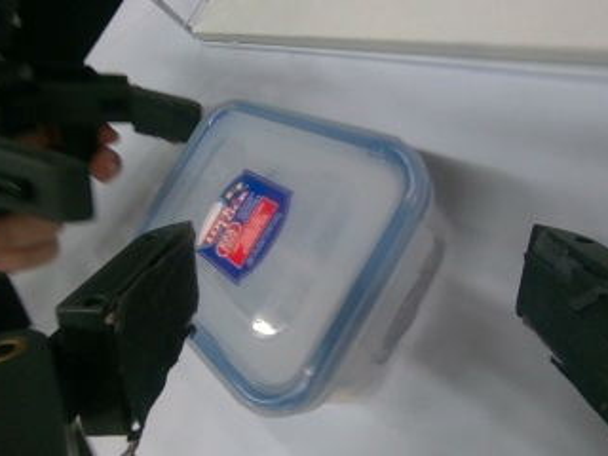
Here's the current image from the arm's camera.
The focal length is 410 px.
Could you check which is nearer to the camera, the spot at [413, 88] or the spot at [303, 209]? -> the spot at [303, 209]
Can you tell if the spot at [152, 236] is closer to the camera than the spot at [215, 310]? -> yes
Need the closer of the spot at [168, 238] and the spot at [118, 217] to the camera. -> the spot at [168, 238]
